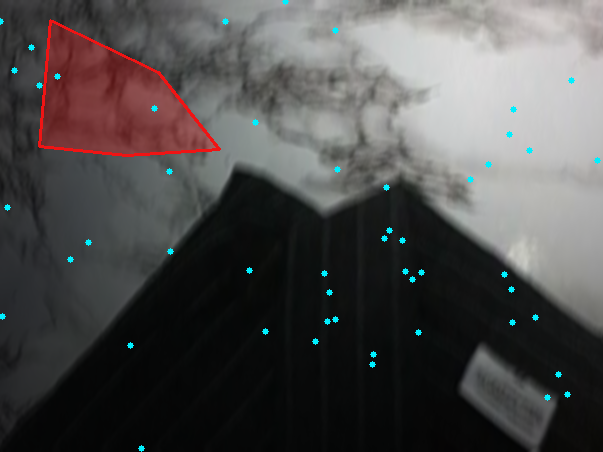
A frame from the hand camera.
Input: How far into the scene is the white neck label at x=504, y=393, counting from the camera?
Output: Around 173 mm.
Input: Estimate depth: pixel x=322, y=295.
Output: It's roughly 184 mm from the lens.
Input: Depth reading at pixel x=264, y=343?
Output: It's 183 mm away.
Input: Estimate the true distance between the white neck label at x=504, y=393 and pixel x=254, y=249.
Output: It comes to 98 mm.
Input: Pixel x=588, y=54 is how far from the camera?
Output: 243 mm, roughly.
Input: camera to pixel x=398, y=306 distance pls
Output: That's 178 mm.
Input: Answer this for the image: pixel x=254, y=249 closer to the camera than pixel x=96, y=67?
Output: Yes
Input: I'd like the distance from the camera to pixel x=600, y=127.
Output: Maybe 230 mm.
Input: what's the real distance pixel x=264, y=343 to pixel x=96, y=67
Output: My estimate is 198 mm.
